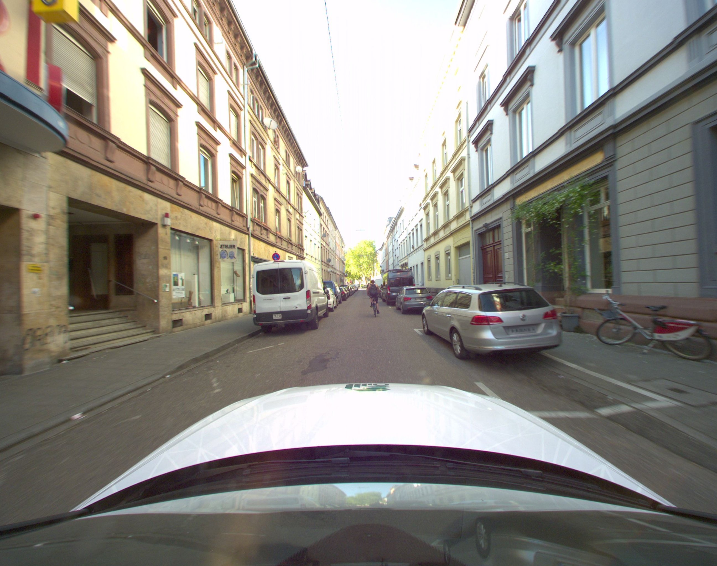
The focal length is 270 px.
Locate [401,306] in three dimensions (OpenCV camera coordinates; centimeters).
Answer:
(205, 134, 1448)

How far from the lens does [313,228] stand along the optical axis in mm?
33928

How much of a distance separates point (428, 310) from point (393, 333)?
1.47 meters

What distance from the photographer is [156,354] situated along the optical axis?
6.21 metres

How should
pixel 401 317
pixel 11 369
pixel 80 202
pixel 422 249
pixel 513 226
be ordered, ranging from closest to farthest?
pixel 11 369
pixel 80 202
pixel 513 226
pixel 401 317
pixel 422 249

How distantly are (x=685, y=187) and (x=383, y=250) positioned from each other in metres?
72.6

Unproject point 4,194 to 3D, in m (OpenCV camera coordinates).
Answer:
(-6.17, -1.47, 4.60)

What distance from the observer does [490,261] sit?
12.4m

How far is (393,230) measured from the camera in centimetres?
4979

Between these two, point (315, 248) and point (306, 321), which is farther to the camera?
point (315, 248)

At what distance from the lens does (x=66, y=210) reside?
5668 mm

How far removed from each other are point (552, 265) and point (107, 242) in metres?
14.1

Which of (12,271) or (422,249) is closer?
(12,271)

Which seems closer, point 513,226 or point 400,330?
point 400,330

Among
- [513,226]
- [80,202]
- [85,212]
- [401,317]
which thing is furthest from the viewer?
[401,317]

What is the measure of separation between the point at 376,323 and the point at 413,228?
2115 centimetres

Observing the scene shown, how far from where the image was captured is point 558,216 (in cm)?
855

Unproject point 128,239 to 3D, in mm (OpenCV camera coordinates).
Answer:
(-7380, -1312, 8419)

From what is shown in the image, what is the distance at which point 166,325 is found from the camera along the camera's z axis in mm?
8359

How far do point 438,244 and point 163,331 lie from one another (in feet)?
57.2

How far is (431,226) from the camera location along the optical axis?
2198 centimetres

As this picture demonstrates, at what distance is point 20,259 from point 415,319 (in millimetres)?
11239

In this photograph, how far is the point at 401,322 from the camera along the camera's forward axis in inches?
428
